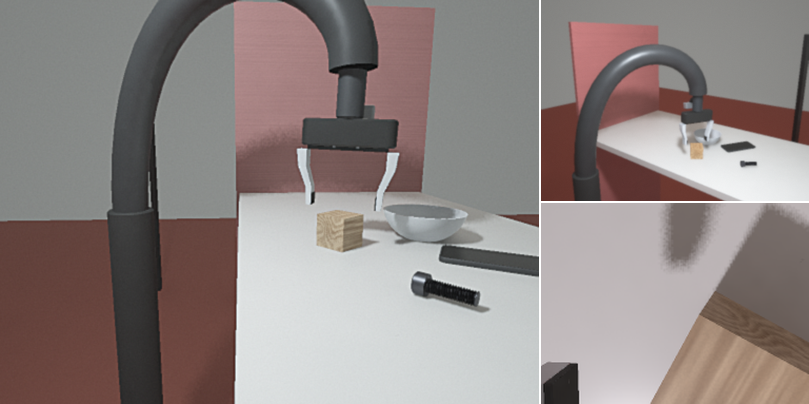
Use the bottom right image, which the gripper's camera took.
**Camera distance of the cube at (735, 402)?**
14.6 cm

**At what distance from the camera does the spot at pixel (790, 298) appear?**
18.7 cm

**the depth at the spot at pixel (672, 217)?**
19.0 cm

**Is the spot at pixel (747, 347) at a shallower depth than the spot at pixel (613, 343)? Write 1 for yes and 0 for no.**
1

